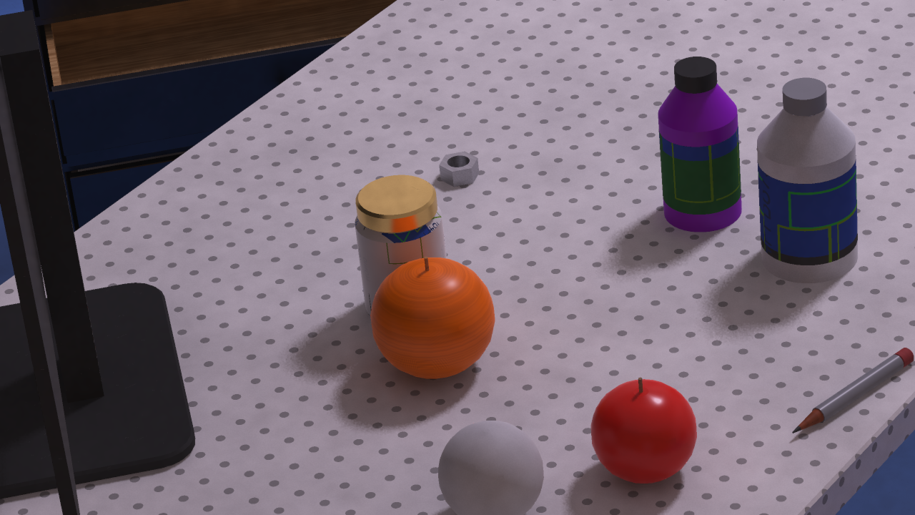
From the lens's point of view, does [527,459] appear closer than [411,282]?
Yes

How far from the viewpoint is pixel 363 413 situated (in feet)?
6.700

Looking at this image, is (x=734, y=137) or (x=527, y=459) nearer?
(x=527, y=459)

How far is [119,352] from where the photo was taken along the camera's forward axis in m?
2.112

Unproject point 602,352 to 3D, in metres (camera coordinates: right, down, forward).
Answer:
(0.099, 0.065, 2.078)

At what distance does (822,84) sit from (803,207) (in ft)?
0.280

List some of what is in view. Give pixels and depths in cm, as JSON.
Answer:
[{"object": "ball", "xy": [490, 470], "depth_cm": 188.6}, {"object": "marker", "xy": [857, 388], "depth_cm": 200.0}]

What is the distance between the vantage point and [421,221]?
207.9 centimetres

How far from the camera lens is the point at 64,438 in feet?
5.931

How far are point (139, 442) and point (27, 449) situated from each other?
0.246 ft

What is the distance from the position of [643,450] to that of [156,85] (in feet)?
4.910

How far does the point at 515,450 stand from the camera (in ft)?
6.211

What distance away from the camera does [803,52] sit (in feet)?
7.867

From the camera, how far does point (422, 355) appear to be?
202.8 cm

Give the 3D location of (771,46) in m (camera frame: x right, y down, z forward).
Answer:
(0.249, -0.167, 2.411)

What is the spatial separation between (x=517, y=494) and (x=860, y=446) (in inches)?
9.24

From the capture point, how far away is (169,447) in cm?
201.3

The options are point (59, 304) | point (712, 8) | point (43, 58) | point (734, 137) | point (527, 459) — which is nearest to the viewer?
point (527, 459)
